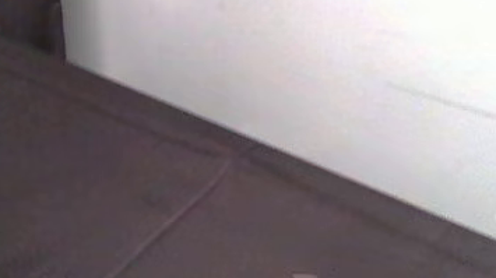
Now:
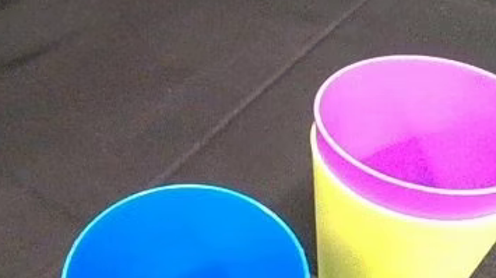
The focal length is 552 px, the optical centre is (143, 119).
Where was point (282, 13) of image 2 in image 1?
[135, 196]
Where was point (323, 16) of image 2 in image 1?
[170, 202]
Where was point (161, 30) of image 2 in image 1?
[18, 209]
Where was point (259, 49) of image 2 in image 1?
[104, 240]
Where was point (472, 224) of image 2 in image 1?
out of view
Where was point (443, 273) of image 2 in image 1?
out of view
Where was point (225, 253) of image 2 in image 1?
out of view
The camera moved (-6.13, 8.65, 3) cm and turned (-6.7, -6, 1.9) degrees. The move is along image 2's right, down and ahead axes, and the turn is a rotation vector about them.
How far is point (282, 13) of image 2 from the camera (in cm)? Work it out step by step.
Match in image 1: (135, 196)
Lens distortion: small
With the camera's turn undone = (135, 196) rotated by (6.7, 6, -1.9) degrees = (194, 130)
Disparity in y = 130 - 13 = 117 px
Pixels from centre = 130 - 119 = 11 px
Depth = (focal length · move down - pixels from centre · move ahead) / disparity = (552 · 8.65 - 11 · 3) / 117 = (4774.8 - 33) / 117 = 4741.8 / 117 = 40.5 cm
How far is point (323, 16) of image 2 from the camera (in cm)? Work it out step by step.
Match in image 1: (170, 202)
Lens distortion: small
With the camera's turn undone = (170, 202) rotated by (6.7, 6, -1.9) degrees = (230, 135)
Disparity in y = 135 - 16 = 119 px
Pixels from centre = 135 - 119 = 16 px
Depth = (focal length · move down - pixels from centre · move ahead) / disparity = (552 · 8.65 - 16 · 3) / 119 = (4774.8 - 48) / 119 = 4726.8 / 119 = 39.7 cm
